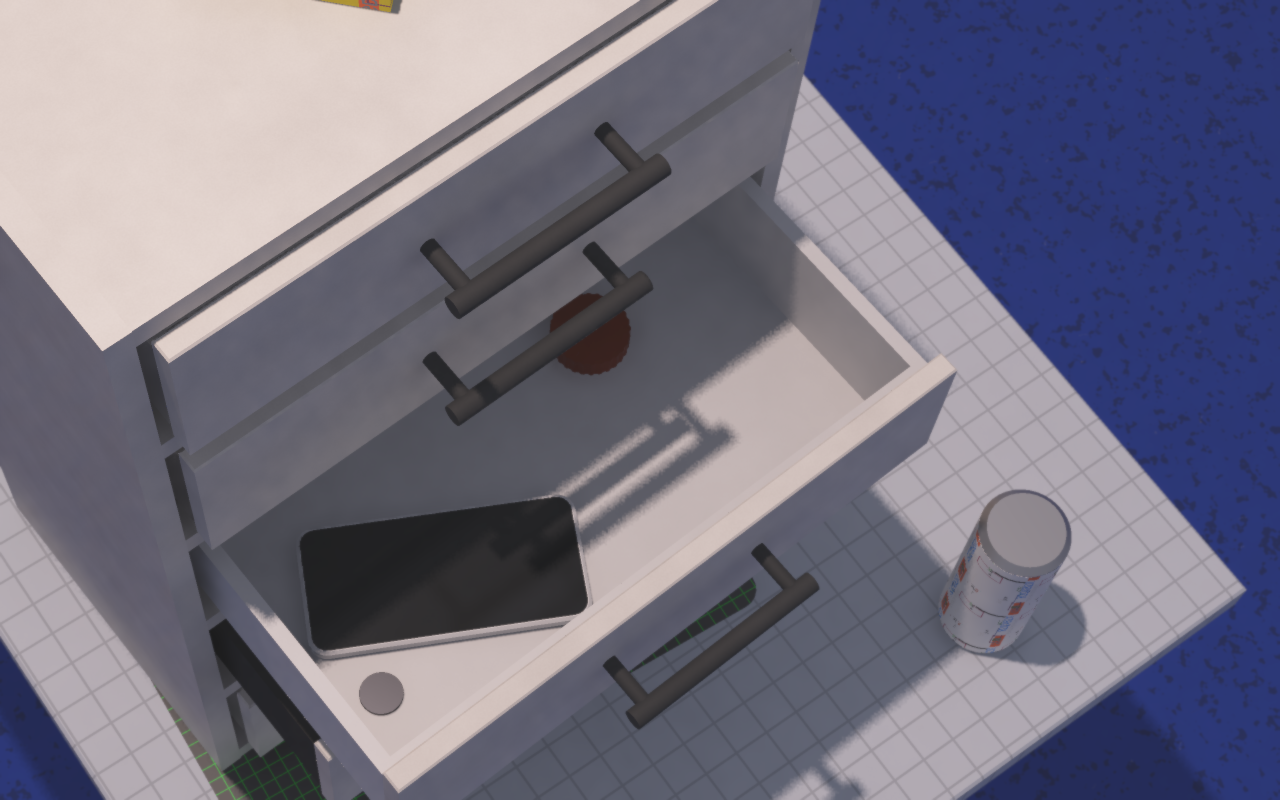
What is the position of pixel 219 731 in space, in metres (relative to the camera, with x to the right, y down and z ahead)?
(-0.233, 0.184, 1.359)

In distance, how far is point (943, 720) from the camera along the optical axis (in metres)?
1.461

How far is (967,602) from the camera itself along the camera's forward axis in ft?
4.682

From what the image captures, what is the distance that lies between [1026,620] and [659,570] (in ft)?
1.216

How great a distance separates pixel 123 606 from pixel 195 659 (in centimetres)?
10.8

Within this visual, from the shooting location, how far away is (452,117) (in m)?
0.986

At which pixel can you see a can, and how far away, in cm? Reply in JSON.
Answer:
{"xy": [1004, 570], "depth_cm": 136.4}

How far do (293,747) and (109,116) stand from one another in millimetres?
434

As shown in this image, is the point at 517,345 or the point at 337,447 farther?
the point at 517,345

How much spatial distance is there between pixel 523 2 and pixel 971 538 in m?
0.510

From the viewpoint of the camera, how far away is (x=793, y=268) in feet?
4.166

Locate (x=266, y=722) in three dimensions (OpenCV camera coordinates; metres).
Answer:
(-0.208, 0.180, 1.365)

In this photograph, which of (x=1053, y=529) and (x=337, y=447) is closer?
(x=337, y=447)

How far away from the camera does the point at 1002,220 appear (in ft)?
7.677

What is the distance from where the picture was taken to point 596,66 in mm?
1020

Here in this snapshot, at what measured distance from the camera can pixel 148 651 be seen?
53.79 inches

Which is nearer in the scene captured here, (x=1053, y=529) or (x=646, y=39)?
(x=646, y=39)

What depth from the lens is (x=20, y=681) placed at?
2.076 meters
